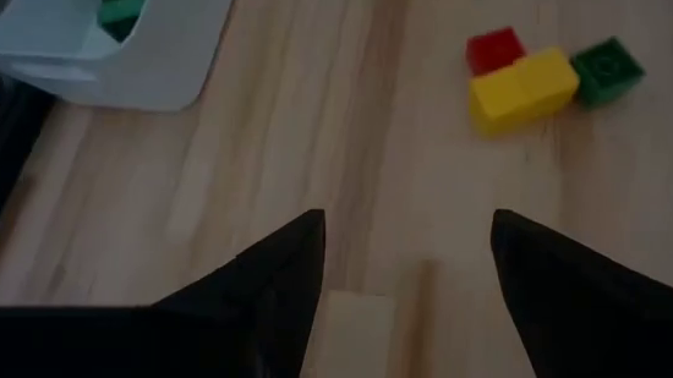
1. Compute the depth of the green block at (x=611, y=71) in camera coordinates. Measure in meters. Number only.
0.245
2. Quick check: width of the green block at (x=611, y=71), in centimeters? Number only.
3.5
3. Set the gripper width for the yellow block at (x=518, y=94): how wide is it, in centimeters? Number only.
3.5
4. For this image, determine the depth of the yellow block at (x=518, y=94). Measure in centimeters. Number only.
23.8
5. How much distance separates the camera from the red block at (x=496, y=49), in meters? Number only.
0.262
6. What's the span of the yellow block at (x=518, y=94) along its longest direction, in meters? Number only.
0.065
